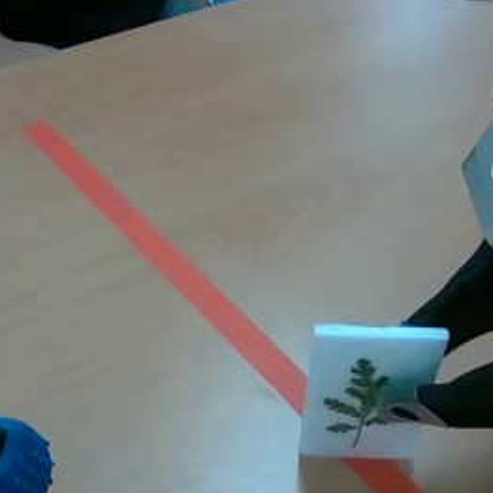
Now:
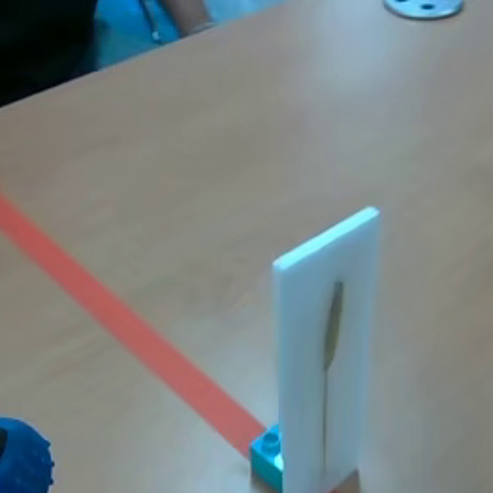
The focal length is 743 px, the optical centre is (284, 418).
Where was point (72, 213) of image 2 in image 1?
[122, 151]
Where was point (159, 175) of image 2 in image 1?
[206, 123]
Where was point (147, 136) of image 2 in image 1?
[197, 86]
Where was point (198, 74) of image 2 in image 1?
[250, 32]
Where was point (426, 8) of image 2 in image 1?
out of view
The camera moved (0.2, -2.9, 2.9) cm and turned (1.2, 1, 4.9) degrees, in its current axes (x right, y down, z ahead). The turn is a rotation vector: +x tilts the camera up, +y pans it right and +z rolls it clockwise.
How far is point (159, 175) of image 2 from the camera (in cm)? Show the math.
In image 1: (206, 123)
Lens distortion: small
Without the rotation = (206, 123) rotated by (-1.2, -1, -4.9) degrees = (169, 148)
Parallax in y = 148 - 175 = -27 px
Pixels from centre = 148 - 418 = -270 px
Depth = (focal length * move down - pixels from centre * move ahead) / parallax = (743 * (-2.9) - (-270) * 2.9) / (-27) = (-2154.7 - (-783)) / (-27) = -1371.7 / (-27) = 50.8 cm
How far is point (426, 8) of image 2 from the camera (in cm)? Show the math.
In image 1: out of view, so can't triangulate
Estimated depth ≈ 65.8 cm
